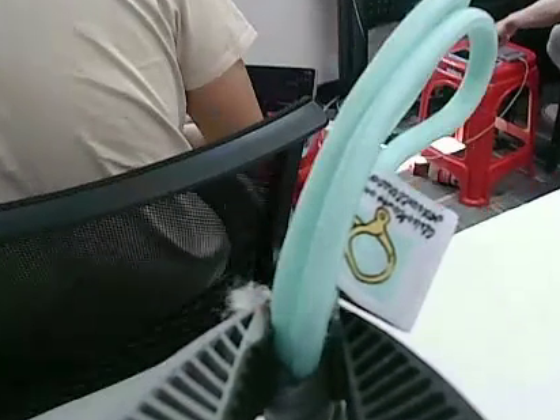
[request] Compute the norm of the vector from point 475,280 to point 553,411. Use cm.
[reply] Somewhere around 15.9 centimeters.
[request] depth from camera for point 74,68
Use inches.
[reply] 24.5 inches from the camera.
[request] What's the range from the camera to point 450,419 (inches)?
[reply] About 3.7 inches.
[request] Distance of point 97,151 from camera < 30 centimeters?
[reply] No.
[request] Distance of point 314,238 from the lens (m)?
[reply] 0.117 meters or so.
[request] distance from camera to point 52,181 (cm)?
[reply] About 64.6 centimeters.
